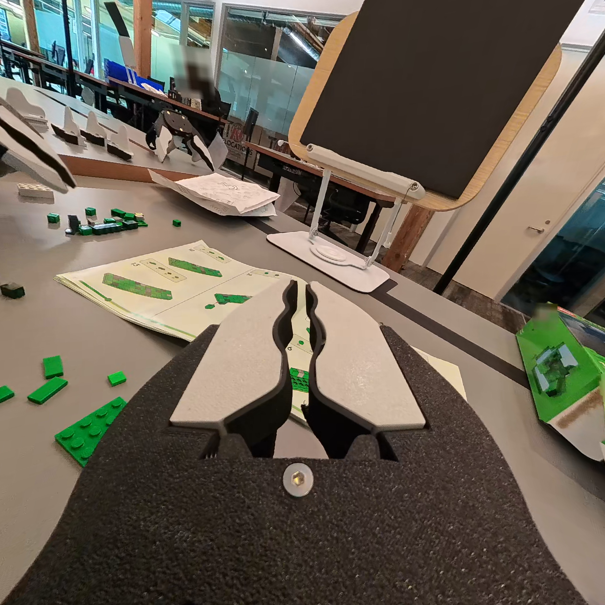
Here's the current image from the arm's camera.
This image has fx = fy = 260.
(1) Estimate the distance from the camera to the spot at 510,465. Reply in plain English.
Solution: The camera is 21.3cm from the spot at 510,465.
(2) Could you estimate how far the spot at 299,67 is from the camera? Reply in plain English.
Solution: The spot at 299,67 sits about 397.4cm away.
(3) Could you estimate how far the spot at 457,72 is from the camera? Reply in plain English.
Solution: Maybe 35.5cm.
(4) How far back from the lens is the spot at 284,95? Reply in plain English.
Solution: I'd say 424.5cm.
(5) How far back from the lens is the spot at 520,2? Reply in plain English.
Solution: 32.5cm or so.
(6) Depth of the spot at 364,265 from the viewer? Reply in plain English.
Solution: Around 49.9cm.
